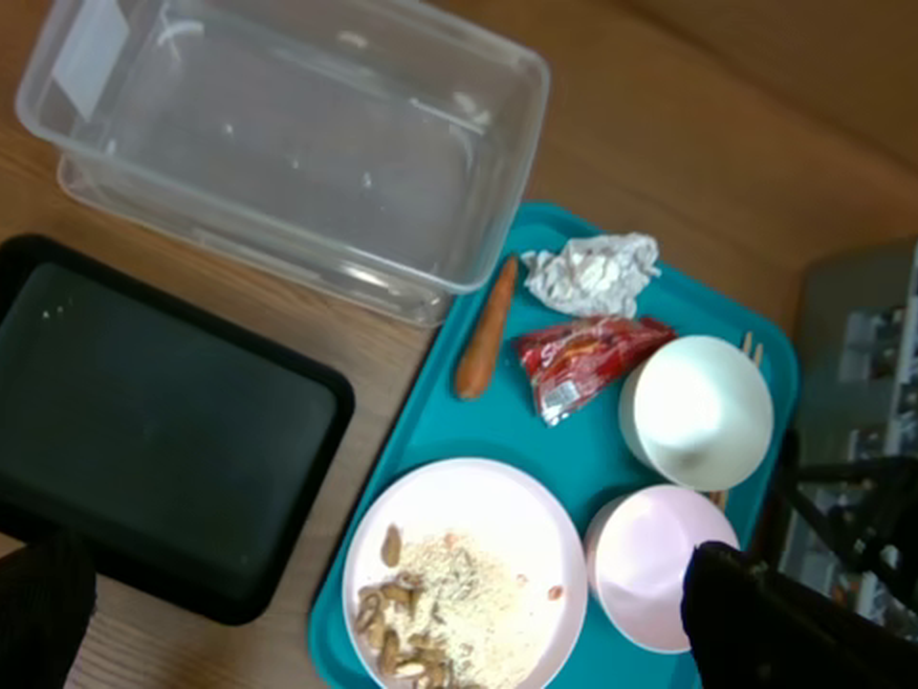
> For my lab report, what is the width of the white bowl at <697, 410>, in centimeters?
11.6
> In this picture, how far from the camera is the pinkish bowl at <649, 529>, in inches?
19.2
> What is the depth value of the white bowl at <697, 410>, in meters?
0.492
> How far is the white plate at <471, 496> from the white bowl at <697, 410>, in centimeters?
19.3
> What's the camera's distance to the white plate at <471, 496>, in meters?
0.478
